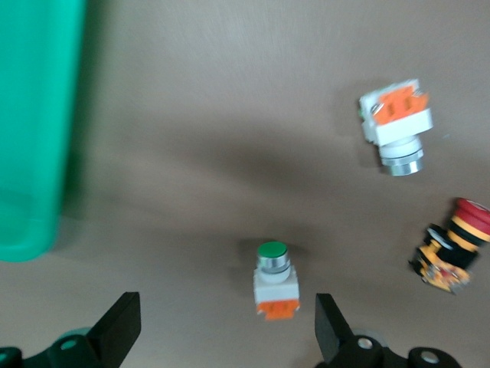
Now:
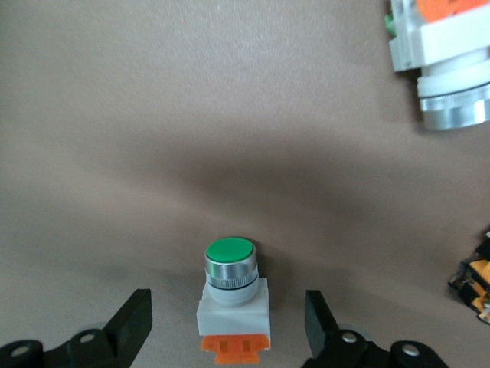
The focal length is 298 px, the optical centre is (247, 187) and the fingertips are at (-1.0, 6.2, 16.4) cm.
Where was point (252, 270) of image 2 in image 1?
[286, 261]
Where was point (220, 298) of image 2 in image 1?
[268, 279]
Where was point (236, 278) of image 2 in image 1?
[278, 266]
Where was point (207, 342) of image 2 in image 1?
[261, 305]
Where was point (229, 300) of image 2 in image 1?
[274, 280]
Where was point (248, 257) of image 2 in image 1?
[284, 254]
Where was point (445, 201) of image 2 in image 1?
[402, 211]
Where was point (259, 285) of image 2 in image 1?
[291, 270]
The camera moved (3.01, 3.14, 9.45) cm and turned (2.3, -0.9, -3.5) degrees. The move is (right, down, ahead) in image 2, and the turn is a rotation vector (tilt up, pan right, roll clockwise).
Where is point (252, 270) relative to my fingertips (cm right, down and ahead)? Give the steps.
In image 1: (286, 261)
Lens distortion: small
Corrected for the turn = (286, 261) rotated by (-2.3, 0.9, 3.5) degrees = (286, 276)
Parallax in x = 286 - 252 = 34 px
Pixels from centre = 286 - 247 = 39 px
Depth = (focal length × move right - pixels from centre × move ahead) / parallax = (298 × 3.01 - 39 × 9.45) / 34 = (896.98 - 368.55) / 34 = 528.43 / 34 = 15.5 cm
Right of the camera = (x - centre x) × depth / focal length = (252 - 247) × 15.5 / 298 = 0.3 cm
Down from the camera = (y - centre y) × depth / focal length = (270 - 187) × 15.5 / 298 = 4.3 cm
From the fingertips = (right, down, depth) - fingertips = (0.3, 4.3, 15.5) - (-1.0, 6.2, 16.4) = (1.3, -1.9, -0.9) cm
If I closed now, would that point be between the fingertips? no
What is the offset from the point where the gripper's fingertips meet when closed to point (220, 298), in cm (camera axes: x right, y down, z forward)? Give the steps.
In image 1: (268, 279)
Lens distortion: small
Corrected for the turn = (268, 279) rotated by (-2.3, 0.9, 3.5) degrees = (267, 294)
Parallax in x = 267 - 220 = 47 px
Pixels from centre = 267 - 247 = 20 px
Depth = (focal length × move right - pixels from centre × move ahead) / parallax = (298 × 3.01 - 20 × 9.45) / 47 = (896.98 - 189) / 47 = 707.98 / 47 = 15.1 cm
Right of the camera = (x - centre x) × depth / focal length = (220 - 247) × 15.1 / 298 = -1.4 cm
Down from the camera = (y - centre y) × depth / focal length = (298 - 187) × 15.1 / 298 = 5.6 cm
From the fingertips = (right, down, depth) - fingertips = (-1.4, 5.6, 15.1) - (-1.0, 6.2, 16.4) = (-0.4, -0.6, -1.3) cm
If I closed now, would that point be between the fingertips? yes
